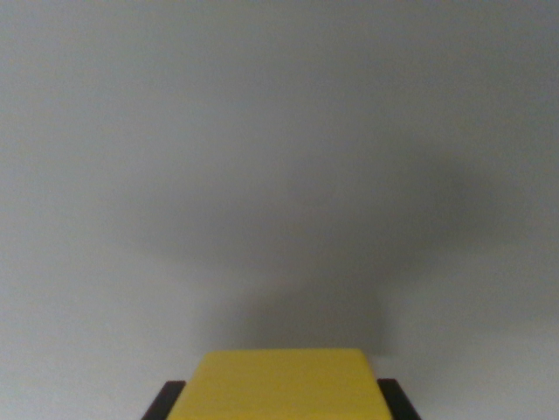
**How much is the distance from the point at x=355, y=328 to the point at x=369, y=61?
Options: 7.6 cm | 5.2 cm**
7.6 cm

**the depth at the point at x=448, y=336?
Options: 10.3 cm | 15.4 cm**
15.4 cm

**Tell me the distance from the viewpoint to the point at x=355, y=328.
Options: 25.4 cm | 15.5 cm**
15.5 cm

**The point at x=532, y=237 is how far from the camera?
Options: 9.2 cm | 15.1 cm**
15.1 cm

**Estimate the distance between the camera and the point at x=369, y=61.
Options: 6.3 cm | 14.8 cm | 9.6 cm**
14.8 cm

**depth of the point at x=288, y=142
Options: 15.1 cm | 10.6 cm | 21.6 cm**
15.1 cm

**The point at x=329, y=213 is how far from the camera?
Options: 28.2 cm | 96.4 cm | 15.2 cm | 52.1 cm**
15.2 cm

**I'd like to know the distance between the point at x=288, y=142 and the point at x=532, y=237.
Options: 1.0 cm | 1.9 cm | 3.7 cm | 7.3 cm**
7.3 cm

